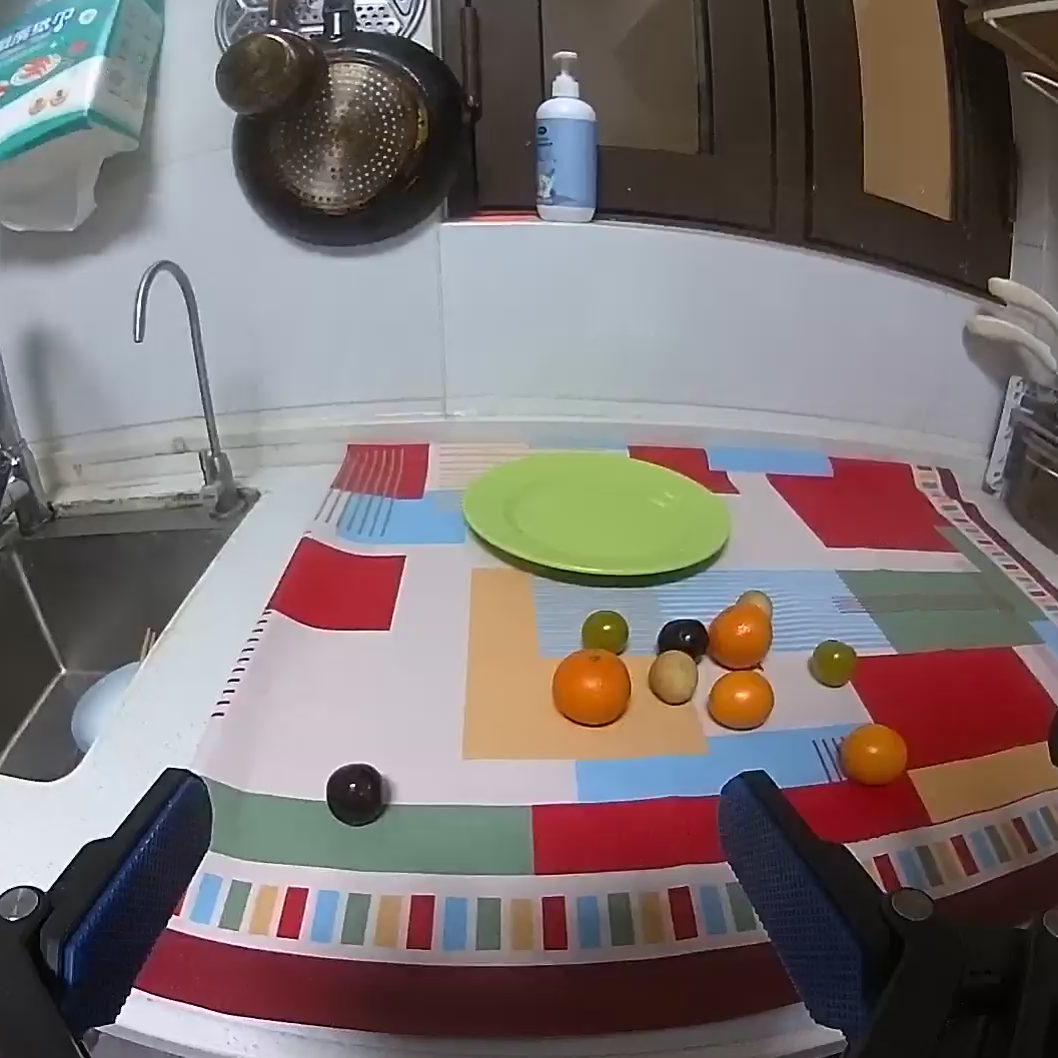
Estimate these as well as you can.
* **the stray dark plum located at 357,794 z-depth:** 10.1 in
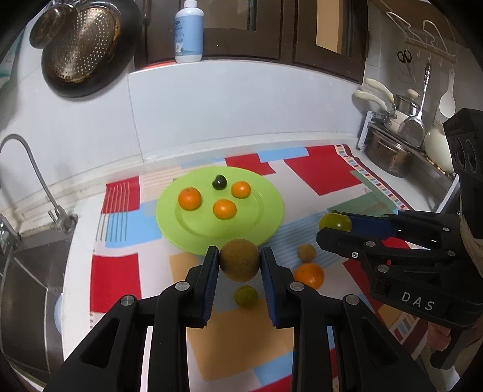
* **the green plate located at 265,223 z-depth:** 11.3 in
